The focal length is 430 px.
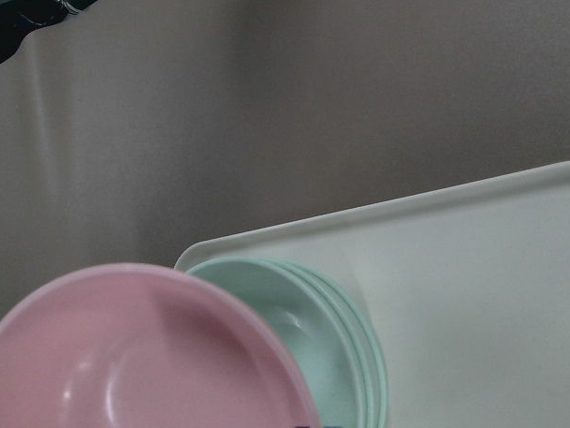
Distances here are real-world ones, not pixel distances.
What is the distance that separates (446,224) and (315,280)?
89 millimetres

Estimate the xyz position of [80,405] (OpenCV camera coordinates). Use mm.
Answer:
(-91, 86, 191)

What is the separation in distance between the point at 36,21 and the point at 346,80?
41.2cm

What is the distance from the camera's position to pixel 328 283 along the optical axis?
0.287m

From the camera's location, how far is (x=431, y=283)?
10.25 inches

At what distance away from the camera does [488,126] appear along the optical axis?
0.259 meters

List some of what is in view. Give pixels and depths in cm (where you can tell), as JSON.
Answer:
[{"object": "pink bowl", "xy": [121, 369], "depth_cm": 19.7}, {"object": "stacked green bowls", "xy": [317, 322]}]

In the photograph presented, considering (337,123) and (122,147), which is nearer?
(337,123)

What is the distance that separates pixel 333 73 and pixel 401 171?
0.090m

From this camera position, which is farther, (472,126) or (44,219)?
(44,219)

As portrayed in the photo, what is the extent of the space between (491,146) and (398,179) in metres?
0.057

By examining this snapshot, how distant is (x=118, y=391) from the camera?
0.641ft

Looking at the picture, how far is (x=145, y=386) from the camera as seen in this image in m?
0.195

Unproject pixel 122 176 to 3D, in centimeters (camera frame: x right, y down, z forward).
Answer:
(-15.1, -3.5, 40.0)

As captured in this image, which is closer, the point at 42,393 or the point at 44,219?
the point at 42,393

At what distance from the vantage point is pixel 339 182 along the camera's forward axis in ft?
0.979

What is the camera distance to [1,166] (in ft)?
1.633

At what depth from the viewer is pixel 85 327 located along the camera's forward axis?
0.627ft
